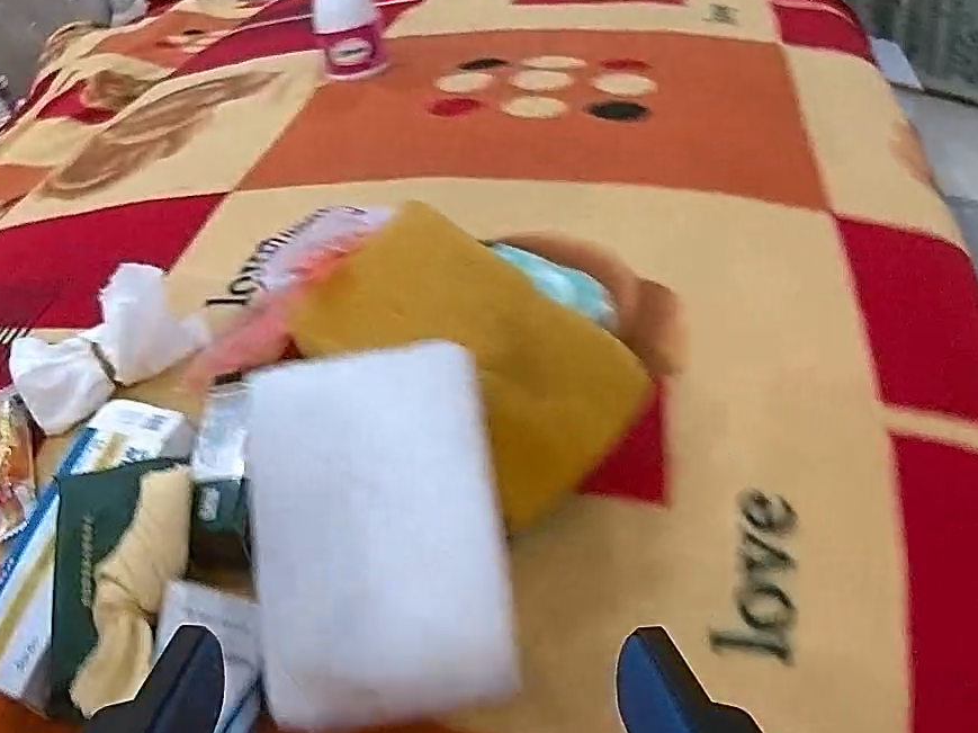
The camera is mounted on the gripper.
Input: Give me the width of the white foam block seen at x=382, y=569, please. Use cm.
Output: 5.4 cm
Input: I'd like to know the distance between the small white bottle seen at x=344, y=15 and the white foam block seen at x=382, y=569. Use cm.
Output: 45.6 cm
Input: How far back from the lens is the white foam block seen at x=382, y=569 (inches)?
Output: 5.8 in
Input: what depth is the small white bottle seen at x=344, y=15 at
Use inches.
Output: 17.1 in
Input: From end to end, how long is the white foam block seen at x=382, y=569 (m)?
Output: 0.085 m
